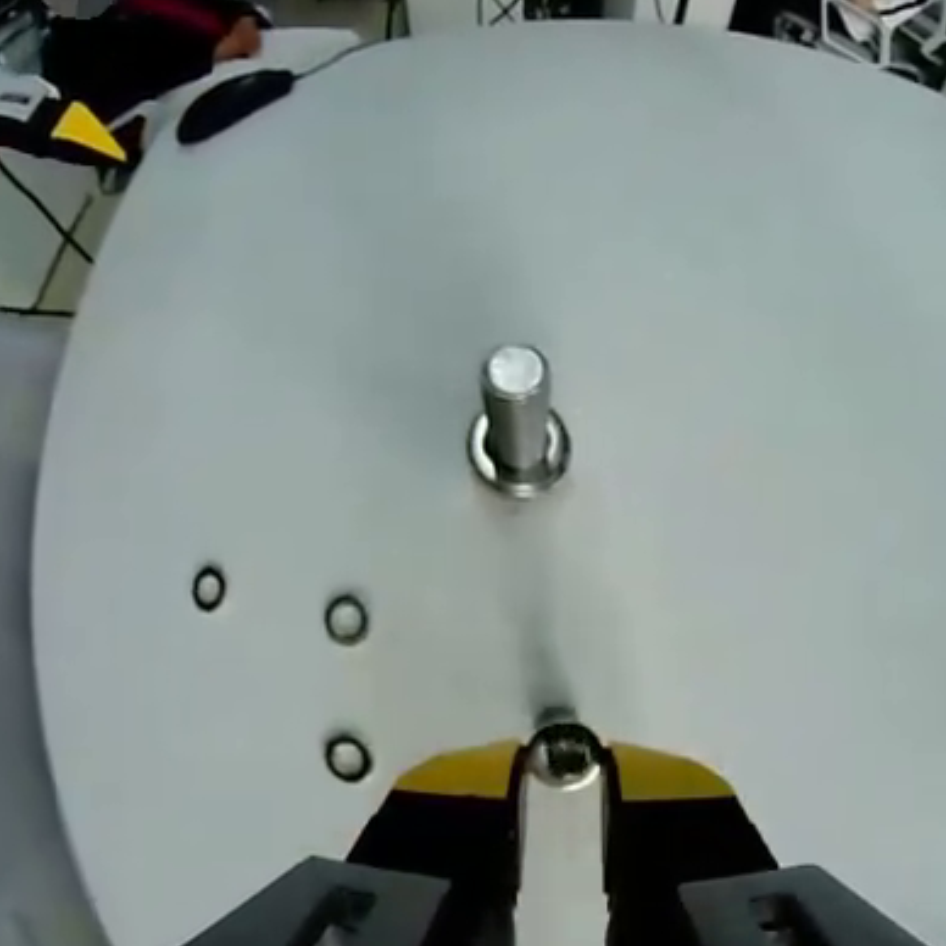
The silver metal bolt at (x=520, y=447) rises 7 cm from the table.
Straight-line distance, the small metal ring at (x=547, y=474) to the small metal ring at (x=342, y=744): 13 cm.
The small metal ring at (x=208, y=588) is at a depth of 18 cm.
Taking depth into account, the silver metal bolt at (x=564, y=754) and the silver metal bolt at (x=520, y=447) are 9 cm apart.
